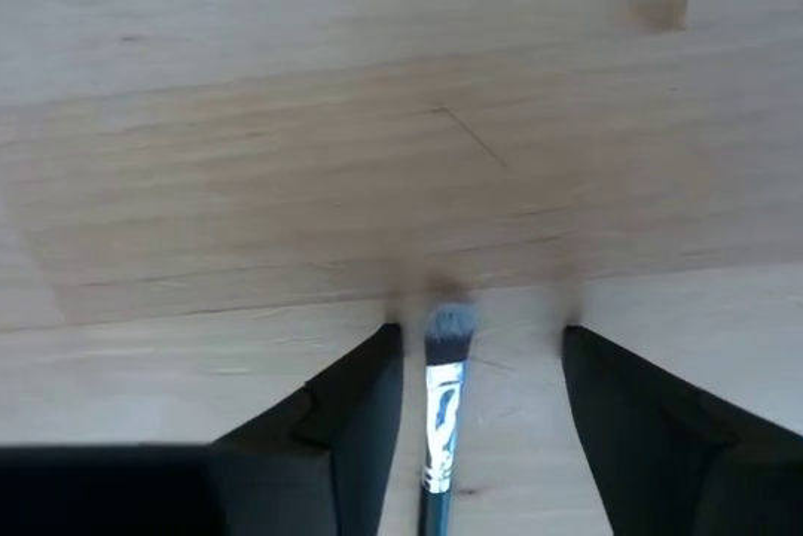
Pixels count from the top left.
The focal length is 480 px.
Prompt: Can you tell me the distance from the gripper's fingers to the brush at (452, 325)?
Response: 0.7 in from the fingertips.

